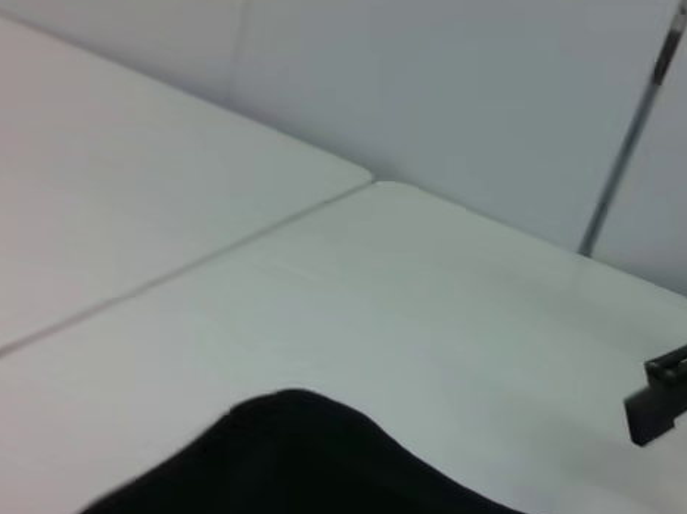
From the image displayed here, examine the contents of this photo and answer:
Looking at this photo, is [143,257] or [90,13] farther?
[90,13]

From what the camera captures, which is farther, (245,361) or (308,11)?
(308,11)

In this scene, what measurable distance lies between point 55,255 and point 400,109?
0.392m

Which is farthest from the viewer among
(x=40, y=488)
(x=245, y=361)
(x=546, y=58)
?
(x=546, y=58)

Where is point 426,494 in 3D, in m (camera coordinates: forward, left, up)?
(0.404, -0.038, -0.108)

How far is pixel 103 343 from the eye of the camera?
478 millimetres

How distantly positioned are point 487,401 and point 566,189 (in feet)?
1.057

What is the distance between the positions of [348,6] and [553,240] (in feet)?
0.932

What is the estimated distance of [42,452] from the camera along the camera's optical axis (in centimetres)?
39.0

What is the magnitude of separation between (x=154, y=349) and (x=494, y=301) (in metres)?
0.277

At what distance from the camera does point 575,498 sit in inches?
18.07

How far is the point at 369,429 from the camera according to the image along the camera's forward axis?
0.434 meters

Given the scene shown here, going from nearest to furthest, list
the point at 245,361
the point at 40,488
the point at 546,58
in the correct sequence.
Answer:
the point at 40,488 → the point at 245,361 → the point at 546,58

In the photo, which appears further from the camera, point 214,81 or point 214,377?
point 214,81

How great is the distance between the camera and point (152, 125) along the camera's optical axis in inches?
31.53

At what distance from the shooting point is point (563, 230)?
31.64 inches

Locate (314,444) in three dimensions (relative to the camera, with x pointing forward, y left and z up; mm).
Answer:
(417, 13, -87)

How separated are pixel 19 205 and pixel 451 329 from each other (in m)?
0.295

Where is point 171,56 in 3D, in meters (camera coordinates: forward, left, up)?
(0.929, 0.175, 0.204)

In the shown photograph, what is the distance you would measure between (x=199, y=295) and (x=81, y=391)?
5.04 inches

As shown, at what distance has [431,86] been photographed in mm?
818

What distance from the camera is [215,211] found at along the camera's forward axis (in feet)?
2.206

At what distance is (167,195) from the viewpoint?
67.3 centimetres
